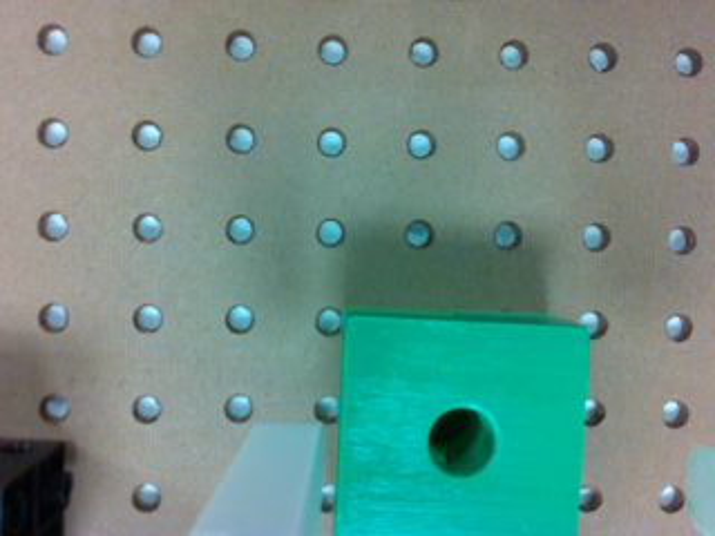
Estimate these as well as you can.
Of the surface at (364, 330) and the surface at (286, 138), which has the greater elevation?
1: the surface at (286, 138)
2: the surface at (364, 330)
2
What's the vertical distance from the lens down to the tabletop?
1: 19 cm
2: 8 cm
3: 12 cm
1
